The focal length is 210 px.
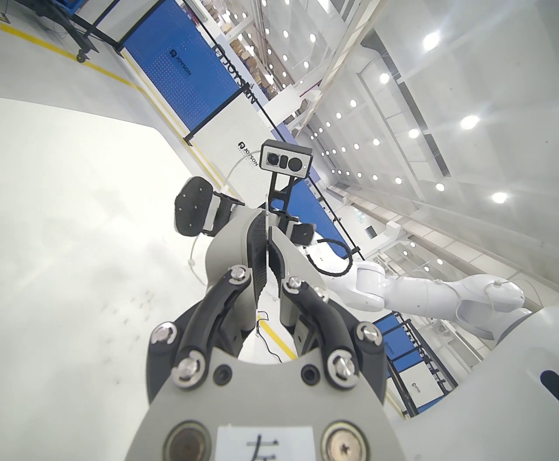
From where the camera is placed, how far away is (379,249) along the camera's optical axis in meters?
5.94

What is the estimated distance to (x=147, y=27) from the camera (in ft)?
6.91

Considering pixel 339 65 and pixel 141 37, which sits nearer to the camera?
pixel 141 37

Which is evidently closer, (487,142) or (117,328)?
(117,328)

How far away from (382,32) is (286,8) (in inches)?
102.71

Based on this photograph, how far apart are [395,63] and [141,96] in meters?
4.53

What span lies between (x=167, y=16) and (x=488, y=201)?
19.545 feet

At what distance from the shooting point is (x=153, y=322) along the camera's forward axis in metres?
0.28

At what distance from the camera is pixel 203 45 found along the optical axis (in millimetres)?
2146

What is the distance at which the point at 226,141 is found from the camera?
258.7cm

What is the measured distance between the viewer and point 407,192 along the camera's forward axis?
19.168 ft

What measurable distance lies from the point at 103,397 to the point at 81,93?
6.414 feet

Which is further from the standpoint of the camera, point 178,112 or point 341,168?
point 341,168

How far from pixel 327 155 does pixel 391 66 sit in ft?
10.86

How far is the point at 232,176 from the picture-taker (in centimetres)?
278.1

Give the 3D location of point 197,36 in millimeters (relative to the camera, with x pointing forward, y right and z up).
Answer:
(2117, -803, 2079)

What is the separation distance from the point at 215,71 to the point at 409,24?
3.47 meters

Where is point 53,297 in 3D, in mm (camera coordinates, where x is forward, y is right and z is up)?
(197, -222, -68)

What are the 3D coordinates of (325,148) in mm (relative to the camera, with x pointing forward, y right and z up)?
(7108, 1830, 2812)

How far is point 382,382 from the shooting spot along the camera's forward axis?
0.06 meters

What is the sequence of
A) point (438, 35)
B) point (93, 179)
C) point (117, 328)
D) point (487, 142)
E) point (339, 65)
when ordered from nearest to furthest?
1. point (117, 328)
2. point (93, 179)
3. point (438, 35)
4. point (487, 142)
5. point (339, 65)

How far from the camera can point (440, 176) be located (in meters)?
4.57

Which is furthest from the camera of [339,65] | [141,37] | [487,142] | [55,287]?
[339,65]
